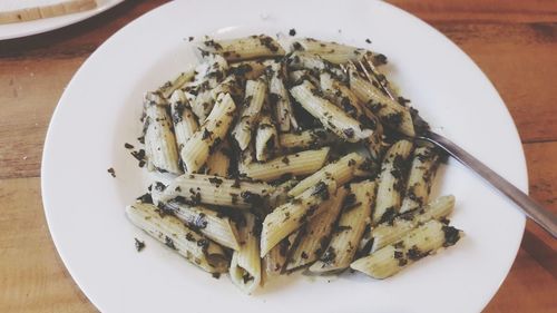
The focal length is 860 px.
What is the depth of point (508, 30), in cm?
59.4
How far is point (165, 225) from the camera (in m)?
0.447
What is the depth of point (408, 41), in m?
0.545
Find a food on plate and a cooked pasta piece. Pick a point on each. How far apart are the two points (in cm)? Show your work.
Food on plate: pixel (290, 165), depth ≈ 47.2 cm
Cooked pasta piece: pixel (217, 191), depth ≈ 45.1 cm
Gap across the image ≈ 4.1 cm
Depth gap = 47.2 - 45.1 = 2.1 cm
Distance = √(gap across the image² + depth gap²) = √(4.1² + 2.1²) = 4.6 cm
